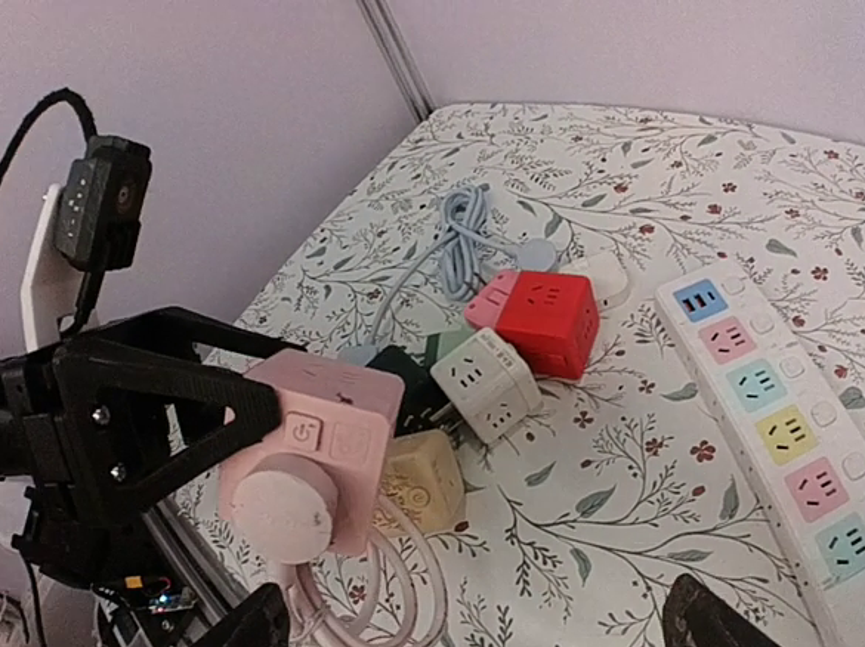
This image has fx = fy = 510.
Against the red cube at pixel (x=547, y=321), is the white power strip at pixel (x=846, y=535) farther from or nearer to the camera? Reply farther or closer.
Closer.
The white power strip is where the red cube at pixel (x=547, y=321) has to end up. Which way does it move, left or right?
Right.
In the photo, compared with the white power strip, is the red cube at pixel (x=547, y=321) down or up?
Up.
